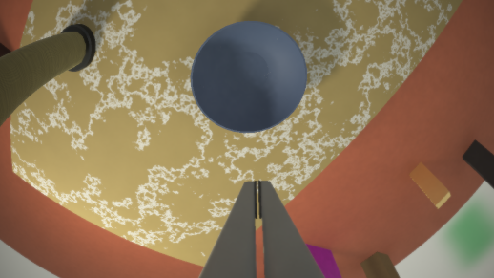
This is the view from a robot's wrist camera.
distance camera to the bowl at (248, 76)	15.0 inches
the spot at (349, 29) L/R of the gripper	right
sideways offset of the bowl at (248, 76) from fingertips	left by 0.3 inches
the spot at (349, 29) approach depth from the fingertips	13.1 inches
